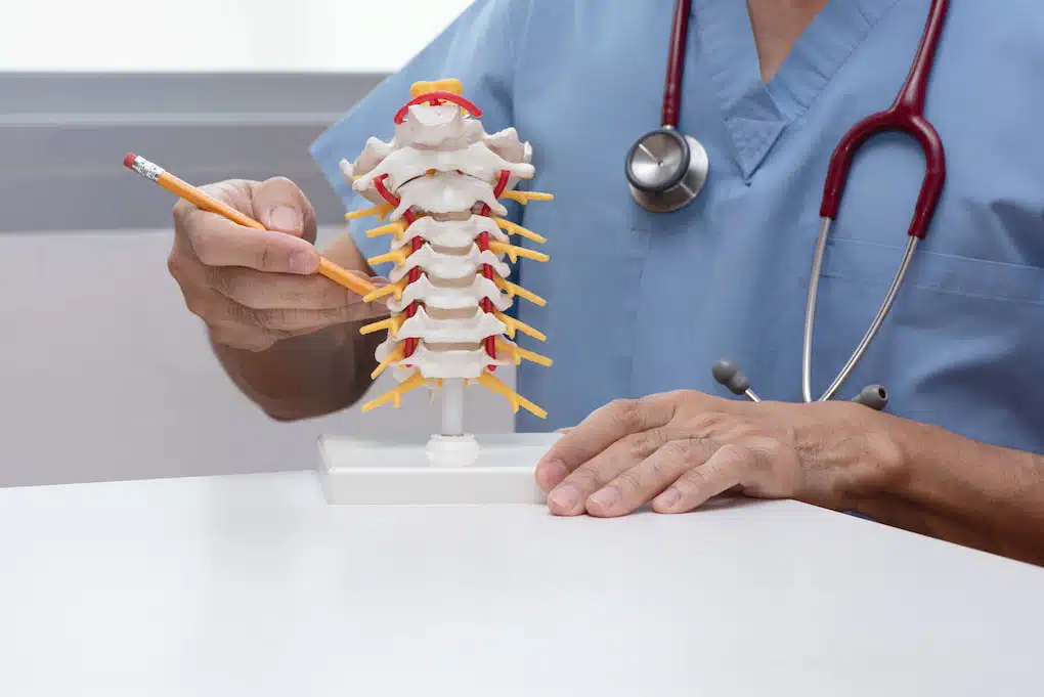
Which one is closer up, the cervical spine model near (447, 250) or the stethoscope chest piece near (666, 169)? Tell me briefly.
Looks like the cervical spine model.
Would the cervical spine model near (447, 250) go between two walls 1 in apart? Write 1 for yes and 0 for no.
0
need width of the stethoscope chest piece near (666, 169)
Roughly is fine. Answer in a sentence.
My estimate is 2 in.
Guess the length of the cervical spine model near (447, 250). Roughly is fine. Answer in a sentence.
I make the cervical spine model near (447, 250) about 7 in.
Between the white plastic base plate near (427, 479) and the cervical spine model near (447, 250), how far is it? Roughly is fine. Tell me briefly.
Best guess: 5 in.
